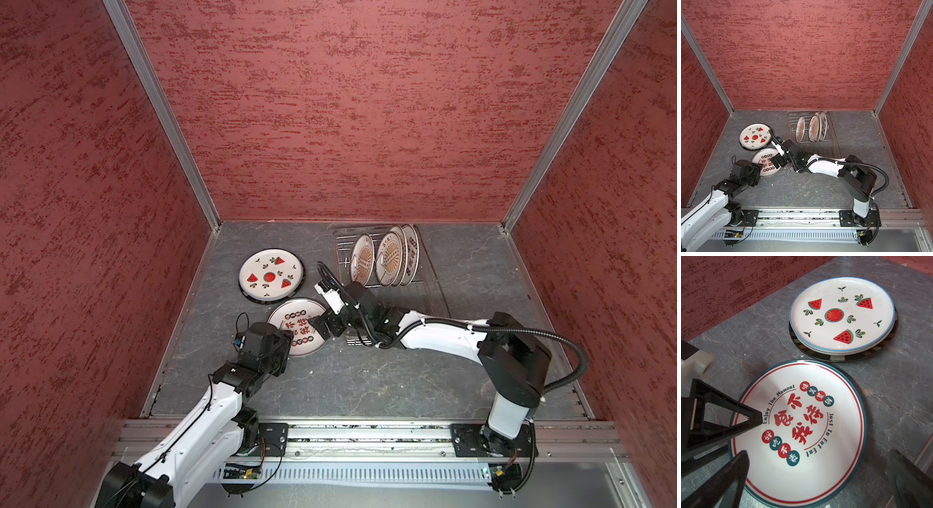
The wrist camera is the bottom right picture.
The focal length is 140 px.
claw alignment to the dark-rimmed plate at 834,358 (mm): right by 37, up by 5
the dark-rimmed plate at 834,358 distance along gripper axis (mm): 177
